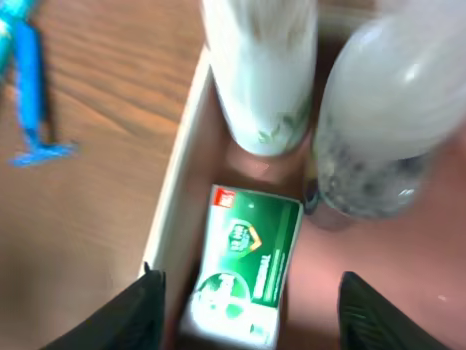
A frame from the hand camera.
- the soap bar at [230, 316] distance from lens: 18 cm
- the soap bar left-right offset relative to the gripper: left by 1 cm
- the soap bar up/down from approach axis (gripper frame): down by 7 cm
